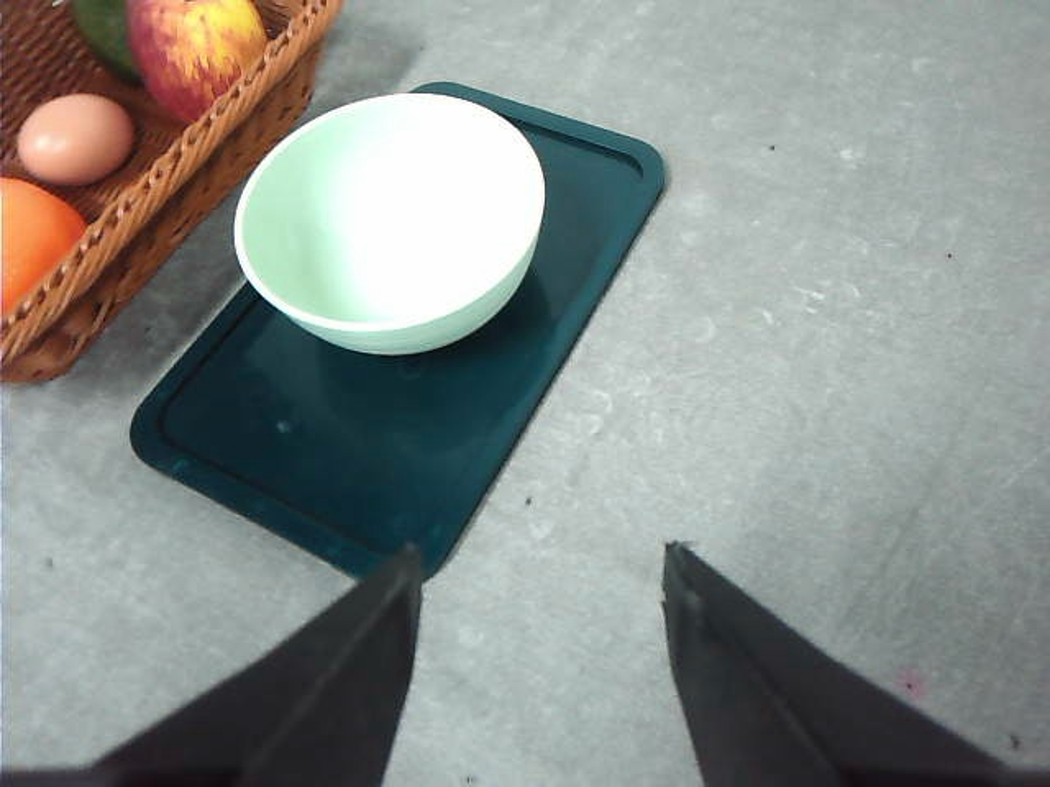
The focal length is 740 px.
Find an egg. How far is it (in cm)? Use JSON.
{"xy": [77, 135], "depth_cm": 37.8}
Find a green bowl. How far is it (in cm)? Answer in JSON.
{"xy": [388, 220], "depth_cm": 37.1}
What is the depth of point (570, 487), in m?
0.318
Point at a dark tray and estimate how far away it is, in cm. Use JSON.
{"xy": [358, 454], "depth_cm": 32.8}
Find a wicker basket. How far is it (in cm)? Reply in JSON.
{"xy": [184, 168], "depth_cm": 34.2}
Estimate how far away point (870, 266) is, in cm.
36.3
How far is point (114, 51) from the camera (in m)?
0.411
